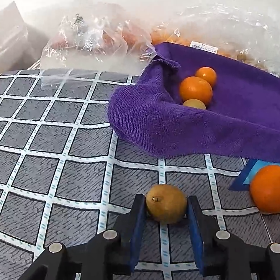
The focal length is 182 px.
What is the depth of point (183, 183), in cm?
14.1
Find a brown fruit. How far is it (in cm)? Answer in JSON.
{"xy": [166, 203], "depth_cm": 10.6}
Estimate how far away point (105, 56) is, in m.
0.23
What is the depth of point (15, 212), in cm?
9.2
